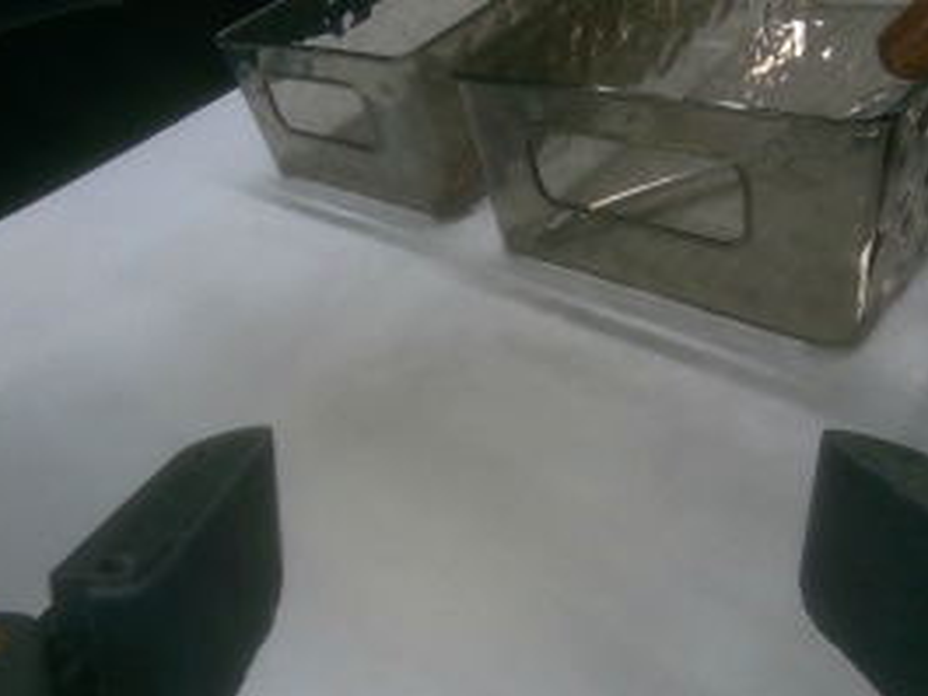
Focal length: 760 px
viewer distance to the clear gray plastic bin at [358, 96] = 13.1 inches
